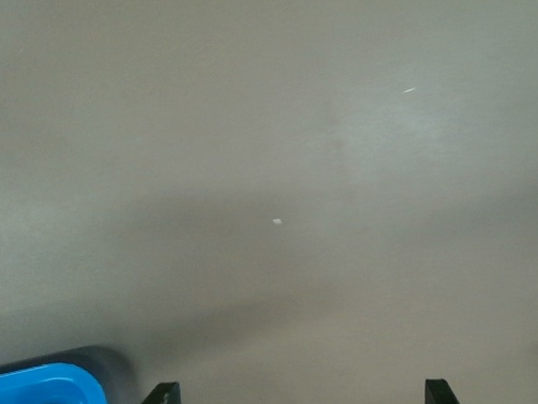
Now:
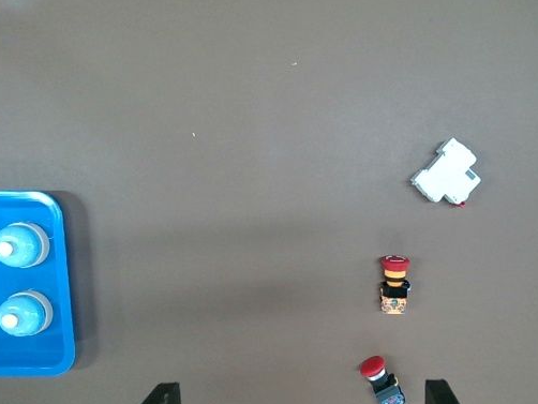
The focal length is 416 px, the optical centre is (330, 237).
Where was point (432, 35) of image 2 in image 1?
out of view
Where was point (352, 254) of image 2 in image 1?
[522, 337]
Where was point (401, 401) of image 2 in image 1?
out of view
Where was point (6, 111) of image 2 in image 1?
out of view
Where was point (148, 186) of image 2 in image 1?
[221, 311]
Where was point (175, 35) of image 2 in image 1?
[223, 78]
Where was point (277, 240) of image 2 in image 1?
[420, 343]
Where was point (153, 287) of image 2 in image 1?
out of view
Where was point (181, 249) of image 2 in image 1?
[286, 387]
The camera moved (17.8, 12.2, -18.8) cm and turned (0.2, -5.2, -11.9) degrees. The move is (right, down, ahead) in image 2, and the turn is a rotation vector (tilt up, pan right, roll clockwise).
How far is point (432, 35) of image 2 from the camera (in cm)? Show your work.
In image 1: out of view, so can't triangulate
Estimated depth: about 54.8 cm
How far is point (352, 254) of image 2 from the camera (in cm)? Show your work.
In image 1: (522, 337)
Lens distortion: small
Without the rotation = (522, 337) rotated by (-0.2, 5.2, 11.9) degrees = (543, 386)
Disparity in x = 543 - 352 = 191 px
Pixels from centre = 543 - 330 = 213 px
Depth = (focal length * move right - pixels from centre * move ahead) / disparity = (416 * 17.8 - 213 * (-18.8)) / 191 = (7404.8 - (-4004.4)) / 191 = 11409.2 / 191 = 59.7 cm
